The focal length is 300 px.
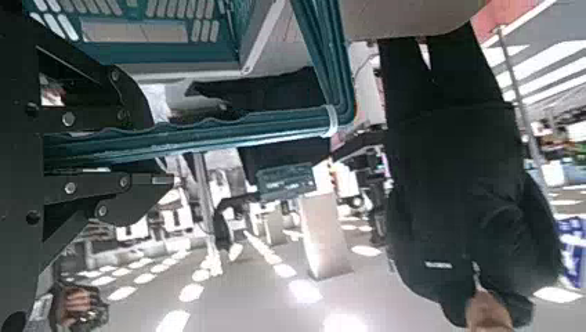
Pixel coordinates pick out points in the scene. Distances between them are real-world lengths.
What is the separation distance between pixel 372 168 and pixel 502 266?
1190 millimetres

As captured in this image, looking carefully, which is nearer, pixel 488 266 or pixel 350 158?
pixel 488 266

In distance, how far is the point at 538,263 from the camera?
0.93 meters

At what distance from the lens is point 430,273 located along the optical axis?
104.9cm

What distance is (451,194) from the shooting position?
0.98 m

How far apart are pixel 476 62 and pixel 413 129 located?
295mm

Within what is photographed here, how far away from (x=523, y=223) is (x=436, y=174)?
0.946 ft

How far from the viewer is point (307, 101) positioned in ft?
7.38

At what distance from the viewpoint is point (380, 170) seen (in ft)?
6.65

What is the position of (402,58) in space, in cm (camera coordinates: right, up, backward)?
(40.9, 42.1, -113.3)

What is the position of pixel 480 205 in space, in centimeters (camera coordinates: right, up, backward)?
(57.9, -11.2, -93.1)

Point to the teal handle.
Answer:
(221, 132)

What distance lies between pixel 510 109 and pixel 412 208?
45.1 centimetres

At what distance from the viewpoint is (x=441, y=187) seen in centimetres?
99.2

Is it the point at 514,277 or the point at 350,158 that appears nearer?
the point at 514,277

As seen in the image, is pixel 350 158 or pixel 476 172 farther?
pixel 350 158

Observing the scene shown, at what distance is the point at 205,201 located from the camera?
2655 millimetres

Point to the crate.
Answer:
[152, 21]

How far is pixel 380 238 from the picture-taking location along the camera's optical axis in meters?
2.07
